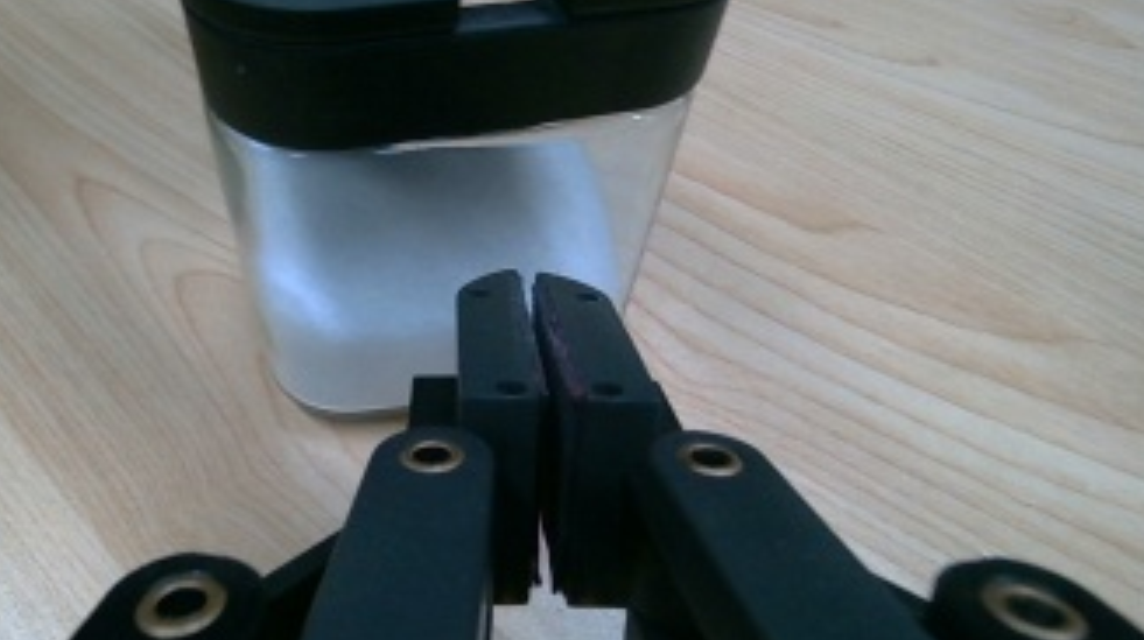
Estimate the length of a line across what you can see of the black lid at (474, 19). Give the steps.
True size ≈ 6.5 cm
Opposite edges: (190, 19), (715, 19)
Size in the image = 715 - 190 = 525 px
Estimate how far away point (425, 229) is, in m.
0.114
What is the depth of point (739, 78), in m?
0.234
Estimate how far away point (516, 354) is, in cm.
8.6
